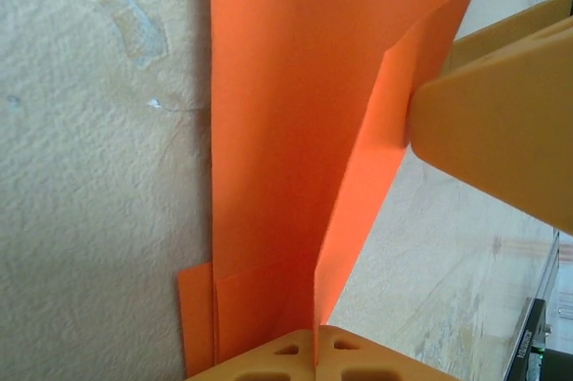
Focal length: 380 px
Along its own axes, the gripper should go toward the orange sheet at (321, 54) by 0.002 m right and 0.064 m up.
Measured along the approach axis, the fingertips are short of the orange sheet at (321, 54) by 0.032 m.
